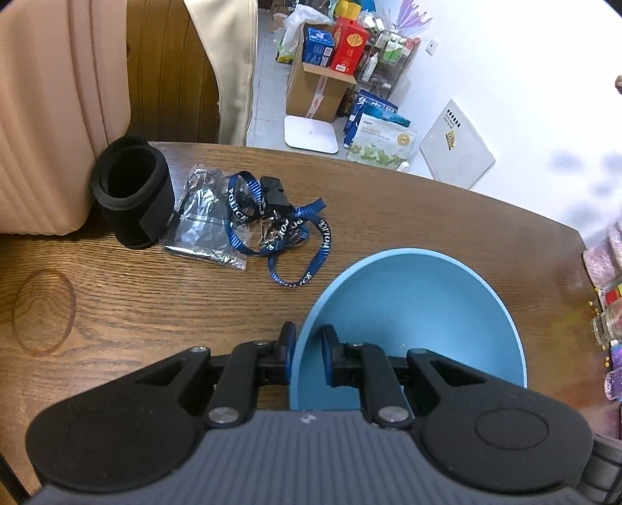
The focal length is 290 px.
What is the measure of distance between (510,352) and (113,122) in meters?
0.340

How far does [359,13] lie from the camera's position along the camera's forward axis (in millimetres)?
1285

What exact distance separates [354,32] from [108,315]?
1.568 m

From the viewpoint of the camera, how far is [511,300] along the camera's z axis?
0.312 meters

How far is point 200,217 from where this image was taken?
9.13 inches

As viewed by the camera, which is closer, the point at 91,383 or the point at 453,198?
the point at 91,383

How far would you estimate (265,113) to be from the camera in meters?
1.546

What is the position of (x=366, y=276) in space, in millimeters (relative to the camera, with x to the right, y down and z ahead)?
(31, 9, 161)

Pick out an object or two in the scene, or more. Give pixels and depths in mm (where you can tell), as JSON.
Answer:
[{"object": "blue bowl", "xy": [412, 330], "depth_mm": 183}, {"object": "lanyard", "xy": [288, 233], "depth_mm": 242}, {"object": "black sleeve", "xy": [132, 194]}]

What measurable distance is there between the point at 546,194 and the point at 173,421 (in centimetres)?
101.7

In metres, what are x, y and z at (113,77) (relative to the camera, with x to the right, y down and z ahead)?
(-0.158, -0.145, 0.157)

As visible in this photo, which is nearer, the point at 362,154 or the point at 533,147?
the point at 533,147

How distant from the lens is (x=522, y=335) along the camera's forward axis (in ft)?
0.952

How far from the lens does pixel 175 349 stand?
0.186 m

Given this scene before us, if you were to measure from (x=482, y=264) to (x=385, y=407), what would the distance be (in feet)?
1.083

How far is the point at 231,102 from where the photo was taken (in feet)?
1.216

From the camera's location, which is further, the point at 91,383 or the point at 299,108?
the point at 299,108

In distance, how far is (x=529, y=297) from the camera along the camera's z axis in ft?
1.080
